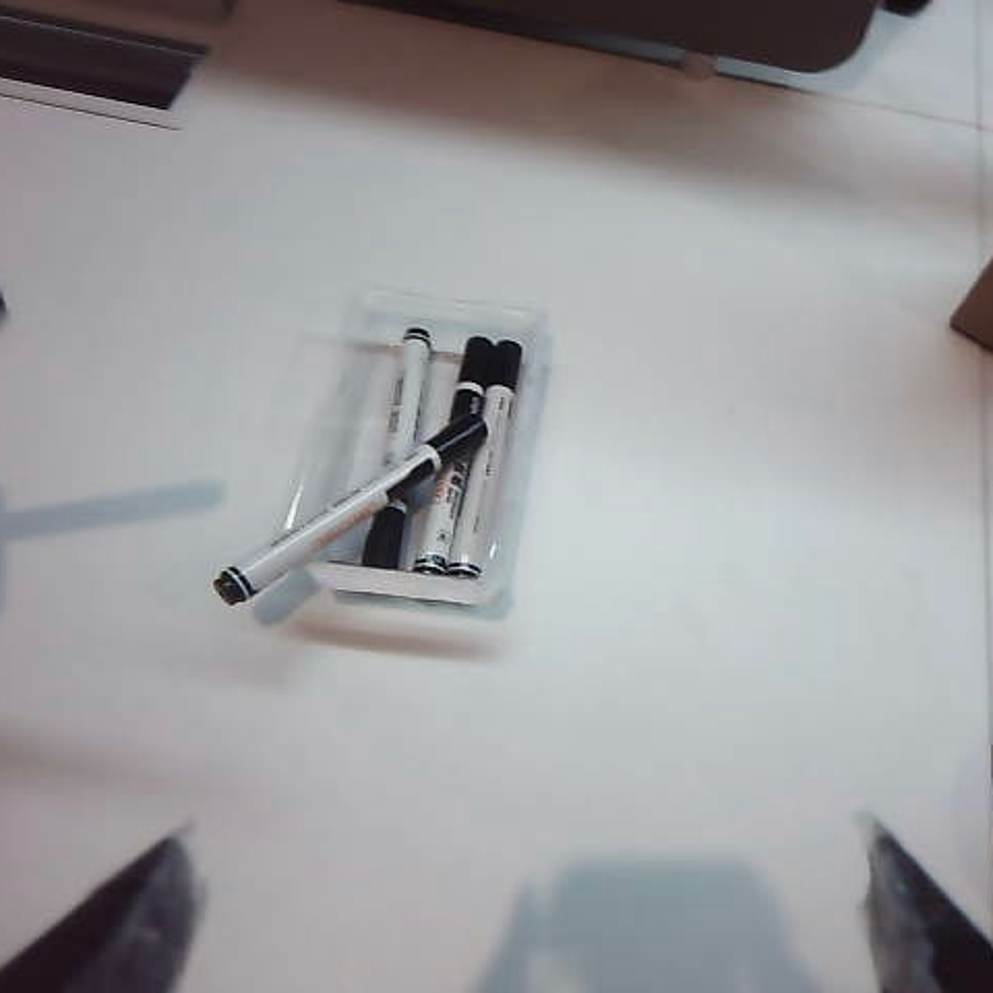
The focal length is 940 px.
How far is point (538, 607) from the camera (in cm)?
44.5
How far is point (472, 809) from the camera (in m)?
0.40
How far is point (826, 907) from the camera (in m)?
0.39
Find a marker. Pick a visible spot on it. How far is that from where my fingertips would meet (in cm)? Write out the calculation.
Where the fingertips would meet: at (526, 860), depth ≈ 9.6 cm
Marker: at (292, 549), depth ≈ 40.1 cm
Ahead = object depth - fingertip depth = 40.1 - 9.6 = 30.5 cm
Right of the fingertips ≈ -12.8 cm
Down from the fingertips ≈ -1.4 cm
Distance = sqrt(ahead^2 + right^2 + down^2) = sqrt(30.5^2 + (-12.8)^2 + (-1.4)^2) = 33.1 cm
